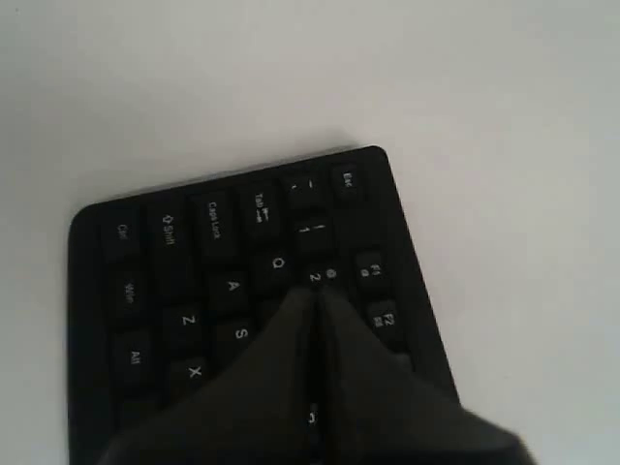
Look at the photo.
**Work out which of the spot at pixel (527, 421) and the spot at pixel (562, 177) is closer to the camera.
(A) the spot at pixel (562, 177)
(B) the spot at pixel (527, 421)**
(B) the spot at pixel (527, 421)

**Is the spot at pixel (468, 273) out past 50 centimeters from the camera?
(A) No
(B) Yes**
(A) No

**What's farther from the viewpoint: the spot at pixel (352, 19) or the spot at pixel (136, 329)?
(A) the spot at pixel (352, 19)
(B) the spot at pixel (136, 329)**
(A) the spot at pixel (352, 19)

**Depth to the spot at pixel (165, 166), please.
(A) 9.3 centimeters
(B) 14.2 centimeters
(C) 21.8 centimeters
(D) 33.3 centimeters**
(C) 21.8 centimeters

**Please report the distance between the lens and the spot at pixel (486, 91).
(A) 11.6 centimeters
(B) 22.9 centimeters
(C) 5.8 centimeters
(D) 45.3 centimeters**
(B) 22.9 centimeters

